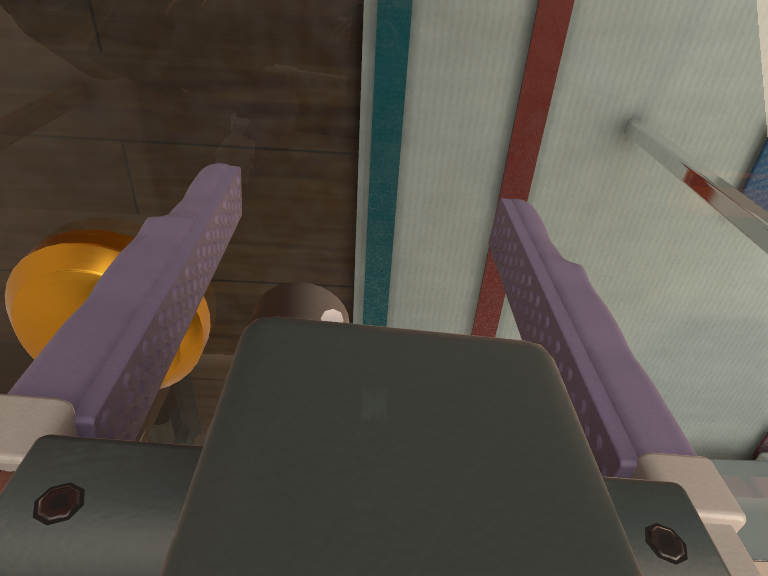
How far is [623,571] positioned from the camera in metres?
0.034

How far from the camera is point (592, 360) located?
0.103 metres

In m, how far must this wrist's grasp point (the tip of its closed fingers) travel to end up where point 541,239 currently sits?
0.055

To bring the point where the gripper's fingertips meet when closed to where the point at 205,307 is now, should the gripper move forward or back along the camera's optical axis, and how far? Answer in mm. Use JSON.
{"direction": "forward", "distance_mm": 24}

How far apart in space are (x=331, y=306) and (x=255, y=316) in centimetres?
2.6

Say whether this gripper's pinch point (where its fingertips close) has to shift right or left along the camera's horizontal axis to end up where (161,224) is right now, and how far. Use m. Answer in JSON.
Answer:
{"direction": "left", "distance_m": 0.048}

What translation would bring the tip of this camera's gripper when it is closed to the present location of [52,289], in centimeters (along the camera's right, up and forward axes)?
(-10.2, -2.7, 0.1)

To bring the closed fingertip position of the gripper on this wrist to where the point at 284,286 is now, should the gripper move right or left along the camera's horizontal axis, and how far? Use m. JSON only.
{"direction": "left", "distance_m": 0.031}

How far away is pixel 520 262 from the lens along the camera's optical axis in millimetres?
138

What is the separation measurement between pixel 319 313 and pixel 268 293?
23mm

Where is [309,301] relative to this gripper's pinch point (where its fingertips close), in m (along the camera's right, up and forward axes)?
(-0.021, -0.031, 0.012)

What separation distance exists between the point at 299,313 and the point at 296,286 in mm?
16

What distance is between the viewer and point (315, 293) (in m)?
0.184

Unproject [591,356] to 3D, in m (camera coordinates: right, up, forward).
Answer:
(0.041, -0.014, 0.103)

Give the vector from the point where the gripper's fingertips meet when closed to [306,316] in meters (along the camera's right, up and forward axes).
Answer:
(-0.021, -0.036, 0.005)

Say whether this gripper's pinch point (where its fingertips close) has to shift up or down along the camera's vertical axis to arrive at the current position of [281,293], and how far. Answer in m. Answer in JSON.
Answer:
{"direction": "down", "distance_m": 0.028}

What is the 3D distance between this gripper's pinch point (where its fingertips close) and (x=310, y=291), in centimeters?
3.9

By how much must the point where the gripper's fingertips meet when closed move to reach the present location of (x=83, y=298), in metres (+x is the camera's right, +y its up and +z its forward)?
(-0.092, -0.030, 0.001)

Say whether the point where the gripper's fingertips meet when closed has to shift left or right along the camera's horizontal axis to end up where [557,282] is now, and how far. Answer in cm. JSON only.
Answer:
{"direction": "right", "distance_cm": 4.6}
